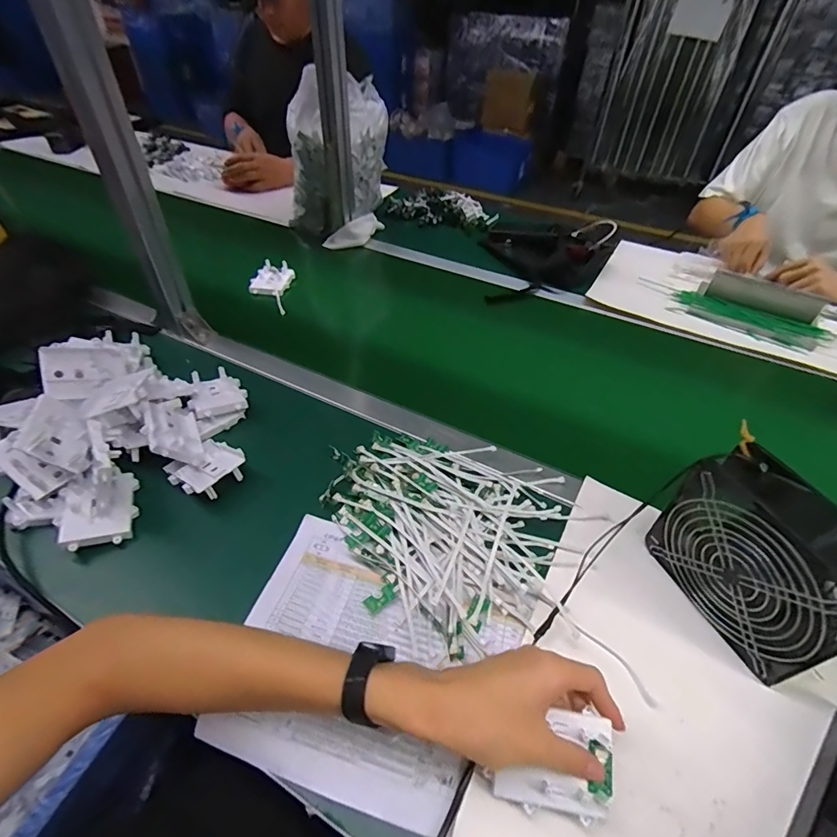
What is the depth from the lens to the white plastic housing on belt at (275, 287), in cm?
84.3
